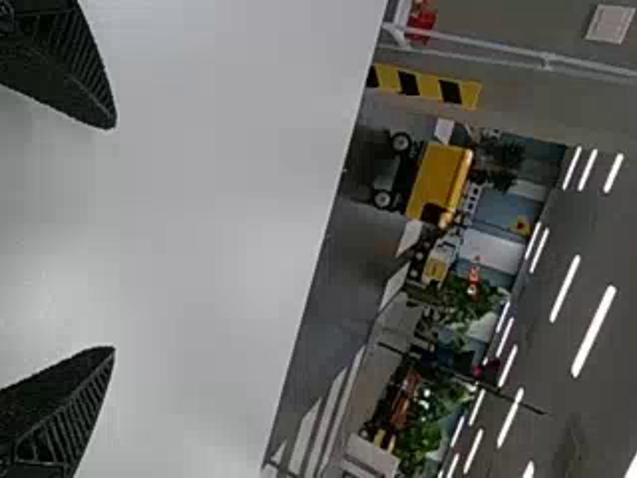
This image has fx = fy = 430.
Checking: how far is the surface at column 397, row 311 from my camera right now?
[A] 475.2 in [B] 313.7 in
[B] 313.7 in
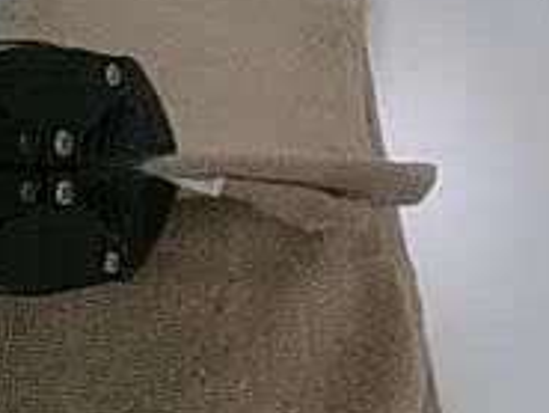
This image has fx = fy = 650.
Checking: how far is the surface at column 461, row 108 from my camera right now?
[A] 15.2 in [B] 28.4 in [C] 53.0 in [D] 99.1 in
[A] 15.2 in
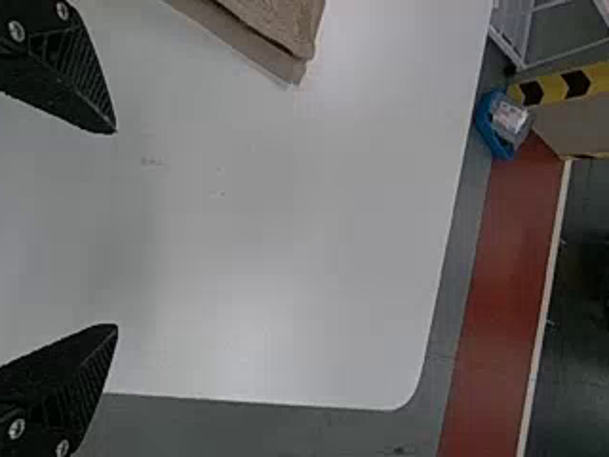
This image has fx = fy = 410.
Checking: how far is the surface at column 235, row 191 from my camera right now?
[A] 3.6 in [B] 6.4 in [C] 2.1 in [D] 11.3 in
[D] 11.3 in
